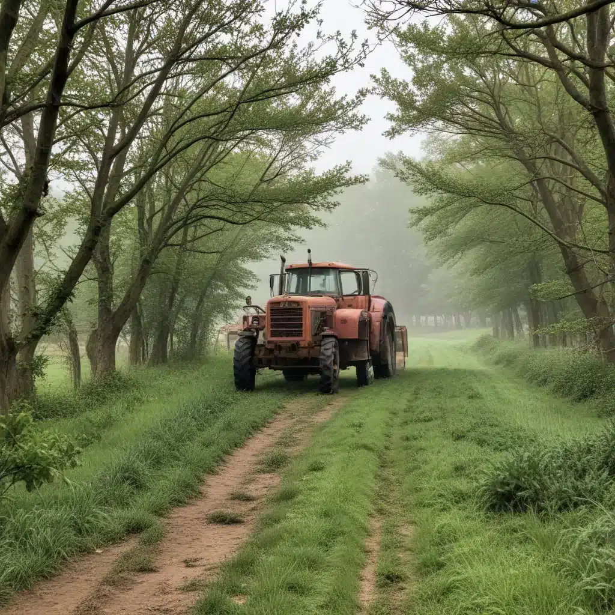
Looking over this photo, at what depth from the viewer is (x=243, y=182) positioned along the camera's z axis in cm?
1861

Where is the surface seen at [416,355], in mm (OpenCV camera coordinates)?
(5249, 2328, 27703)

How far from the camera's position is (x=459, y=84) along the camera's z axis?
1374 cm

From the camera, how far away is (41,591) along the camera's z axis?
4.08m

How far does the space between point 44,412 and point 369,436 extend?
608 cm

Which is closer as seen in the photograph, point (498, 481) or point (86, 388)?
point (498, 481)

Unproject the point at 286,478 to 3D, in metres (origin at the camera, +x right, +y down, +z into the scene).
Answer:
(-0.24, 1.94, 6.54)

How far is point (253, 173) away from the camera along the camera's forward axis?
1992cm

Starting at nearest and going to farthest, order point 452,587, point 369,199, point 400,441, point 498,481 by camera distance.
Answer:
1. point 452,587
2. point 498,481
3. point 400,441
4. point 369,199

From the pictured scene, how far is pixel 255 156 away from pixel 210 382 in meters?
9.41

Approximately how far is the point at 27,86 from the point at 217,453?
274 inches

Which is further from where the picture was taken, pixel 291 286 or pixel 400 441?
pixel 291 286

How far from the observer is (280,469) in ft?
23.1

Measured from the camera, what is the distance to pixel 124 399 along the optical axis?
11484 mm

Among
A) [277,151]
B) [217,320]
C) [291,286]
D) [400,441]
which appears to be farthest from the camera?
[217,320]

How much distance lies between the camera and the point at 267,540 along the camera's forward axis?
4656mm

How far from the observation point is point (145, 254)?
14031 mm

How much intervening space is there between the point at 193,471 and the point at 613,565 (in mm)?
4567

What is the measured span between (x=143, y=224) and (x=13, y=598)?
46.0 ft

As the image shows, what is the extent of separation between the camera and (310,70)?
424 inches

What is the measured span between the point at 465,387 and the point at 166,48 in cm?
944

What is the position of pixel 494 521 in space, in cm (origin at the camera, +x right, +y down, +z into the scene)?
(155, 177, 477)

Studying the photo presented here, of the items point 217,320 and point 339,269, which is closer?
point 339,269
